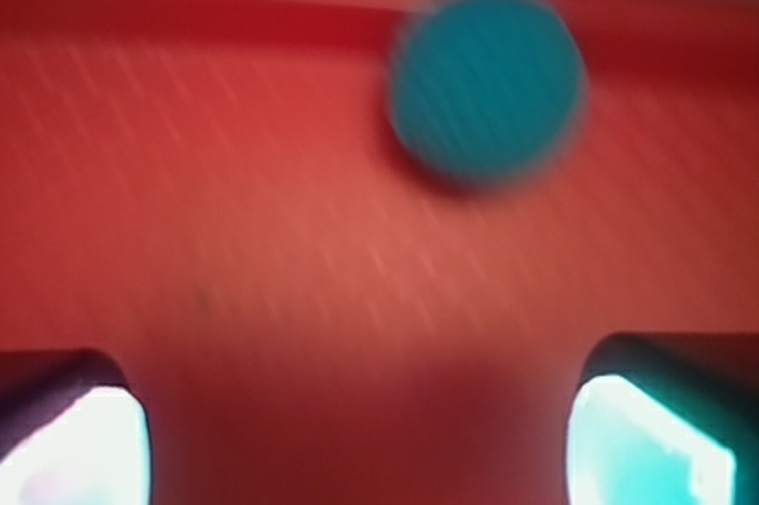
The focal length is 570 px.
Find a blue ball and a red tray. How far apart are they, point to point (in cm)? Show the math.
Blue ball: at (486, 85), depth ~ 13.1 cm
Red tray: at (163, 194), depth ~ 13.9 cm
Gap across the image ~ 8.1 cm
Depth gap = 13.9 - 13.1 = 0.8 cm
Distance = sqrt(gap across the image**2 + depth gap**2) = sqrt(8.1**2 + 0.8**2) = 8.1 cm
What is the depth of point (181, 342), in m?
0.133
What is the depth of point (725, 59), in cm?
15.0
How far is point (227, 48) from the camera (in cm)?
14.7
